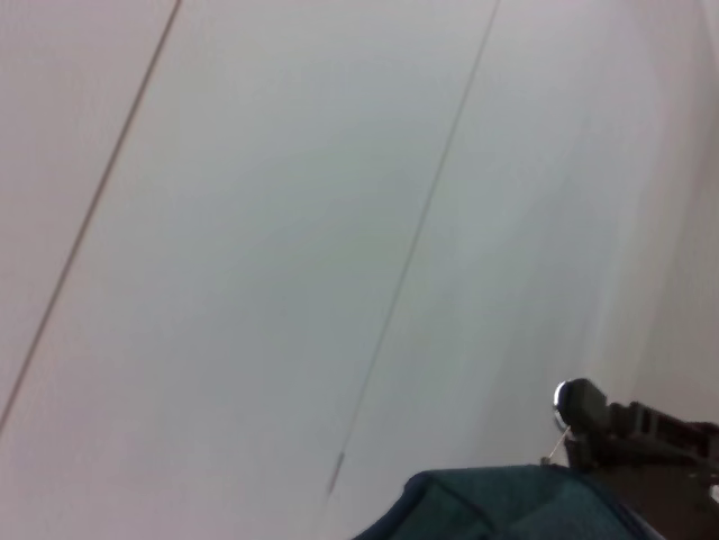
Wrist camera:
Can you see whether the spot at pixel [560, 354] or the spot at pixel [298, 52] is farther from the camera?
Answer:
The spot at pixel [560, 354]
camera to the spot at pixel [572, 185] distance pls
In cm, please. Roughly is fine.
Answer:
100 centimeters
Quick one: depth of the spot at pixel [630, 25] in cm? Roughly is fine.
Answer:
105 centimeters
